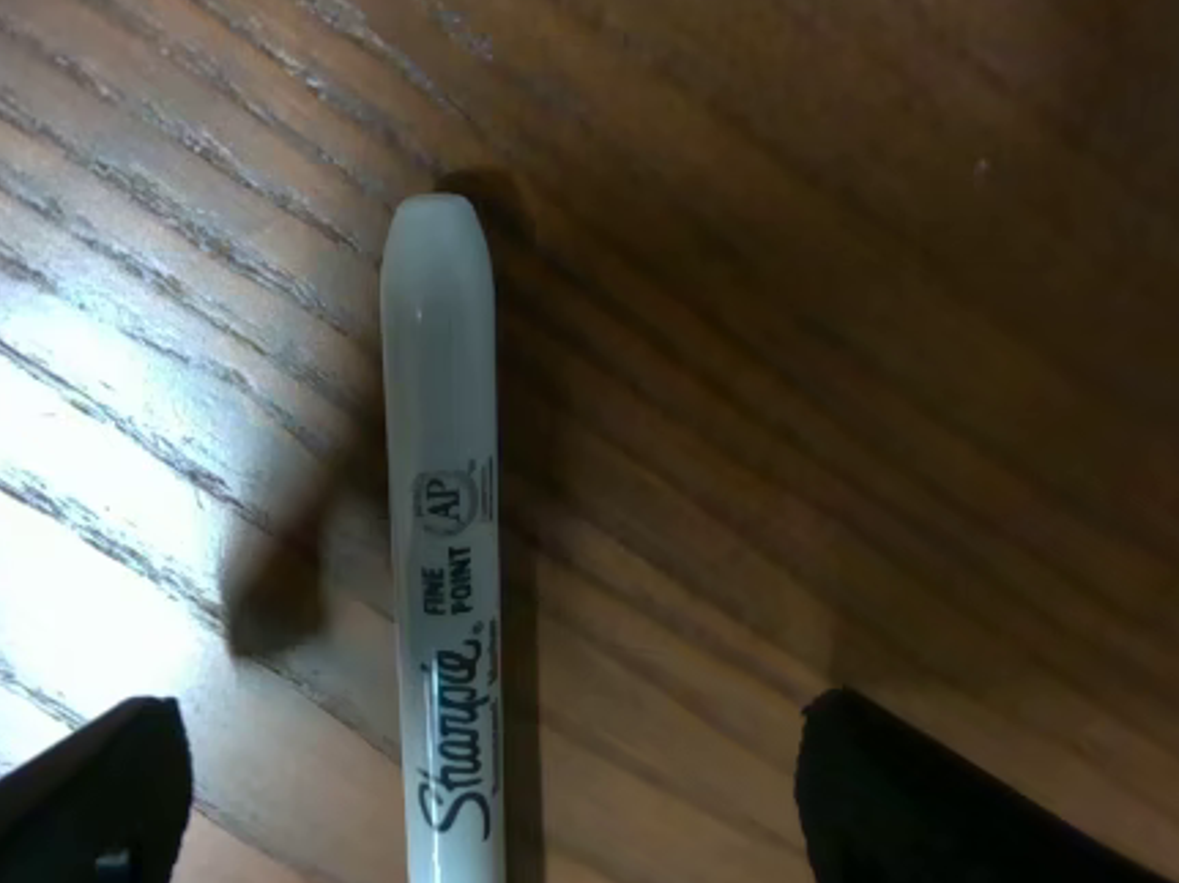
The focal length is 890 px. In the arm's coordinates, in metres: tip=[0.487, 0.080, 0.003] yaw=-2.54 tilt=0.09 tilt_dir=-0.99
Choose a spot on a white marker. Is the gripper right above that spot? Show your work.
White marker: pixel (441, 397)
Spot straight below the gripper: (482, 733)
Error right in the image ≈ -0.004 m
Error up in the image ≈ 0.039 m
Image right, in the arm's axes = (cos(yaw), sin(yaw)) = (cos(-2.54), sin(-2.54)) = (-0.824, -0.566)
Image up, in the arm's axes = (-sin(yaw), cos(yaw)) = (0.566, -0.824)
Move = error right × image right + error up × image up = -0.004 × (-0.824, -0.566) + 0.039 × (0.566, -0.824) = (0.025, -0.030) m
New position = tip + move = (0.487, 0.080) + (0.025, -0.030) = (0.512, 0.050) m
Distance to move = √(0.025² + (-0.030)²) = 0.039 m
Lined up (within 0.02 m)? 0.039 ≥ 0.02, so no
